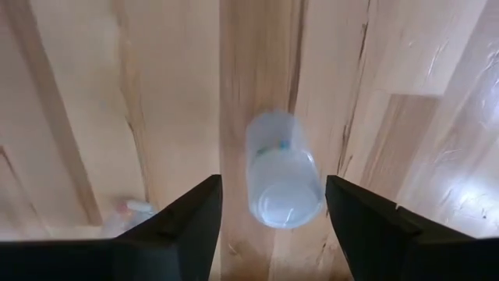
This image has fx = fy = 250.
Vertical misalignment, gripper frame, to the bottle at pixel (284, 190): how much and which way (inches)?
0.2 inches down
